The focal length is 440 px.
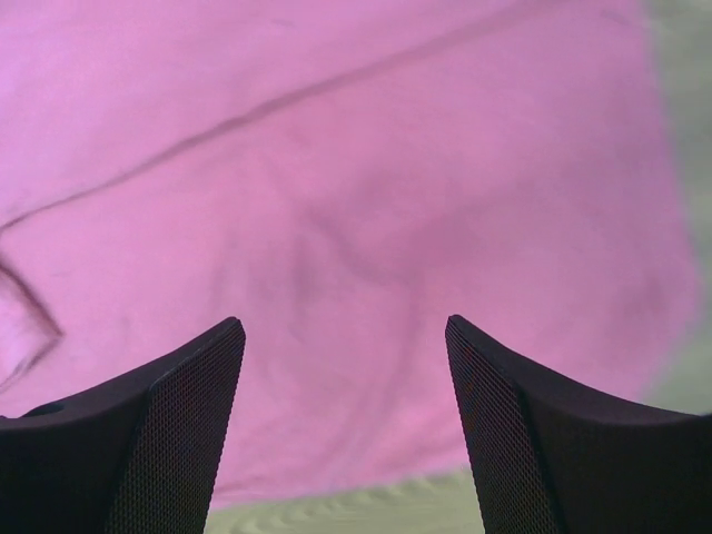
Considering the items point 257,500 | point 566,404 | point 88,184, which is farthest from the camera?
point 257,500

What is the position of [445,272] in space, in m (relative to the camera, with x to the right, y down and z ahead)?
(0.050, 0.001, 0.251)

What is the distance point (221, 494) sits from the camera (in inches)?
11.81

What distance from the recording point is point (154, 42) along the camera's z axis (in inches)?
9.51

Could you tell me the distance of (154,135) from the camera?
252 mm

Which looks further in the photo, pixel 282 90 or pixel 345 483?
pixel 345 483

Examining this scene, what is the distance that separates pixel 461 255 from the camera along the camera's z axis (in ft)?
0.813

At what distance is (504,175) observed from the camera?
0.774ft

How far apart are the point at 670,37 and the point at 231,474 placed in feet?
1.173

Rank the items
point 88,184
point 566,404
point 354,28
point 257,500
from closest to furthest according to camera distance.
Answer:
point 566,404 < point 354,28 < point 88,184 < point 257,500

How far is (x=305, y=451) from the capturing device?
0.937 feet

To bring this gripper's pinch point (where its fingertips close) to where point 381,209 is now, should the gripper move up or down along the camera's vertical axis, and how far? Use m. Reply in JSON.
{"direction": "up", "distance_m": 0.053}

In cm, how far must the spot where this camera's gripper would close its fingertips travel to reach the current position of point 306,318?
12.0

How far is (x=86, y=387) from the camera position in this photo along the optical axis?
0.964ft

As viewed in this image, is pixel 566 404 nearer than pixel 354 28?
Yes

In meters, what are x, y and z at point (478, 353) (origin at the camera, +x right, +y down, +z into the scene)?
(0.031, 0.021, 0.112)

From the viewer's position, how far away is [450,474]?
0.278 metres

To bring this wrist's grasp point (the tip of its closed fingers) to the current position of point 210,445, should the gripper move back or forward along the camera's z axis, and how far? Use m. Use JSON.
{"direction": "back", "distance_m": 0.030}

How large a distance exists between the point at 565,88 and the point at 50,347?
0.350 meters

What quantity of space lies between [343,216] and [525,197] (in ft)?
0.329

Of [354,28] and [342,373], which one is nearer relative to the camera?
[354,28]

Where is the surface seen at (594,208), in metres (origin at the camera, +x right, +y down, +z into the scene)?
(0.127, -0.033, 0.235)

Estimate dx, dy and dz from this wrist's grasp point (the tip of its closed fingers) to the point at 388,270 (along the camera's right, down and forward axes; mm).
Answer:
(23, -19, 105)

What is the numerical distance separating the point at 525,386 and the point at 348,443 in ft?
0.712

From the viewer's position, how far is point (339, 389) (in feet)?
0.897

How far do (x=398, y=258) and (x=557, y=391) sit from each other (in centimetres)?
17.2

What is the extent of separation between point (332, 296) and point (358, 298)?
0.052 feet
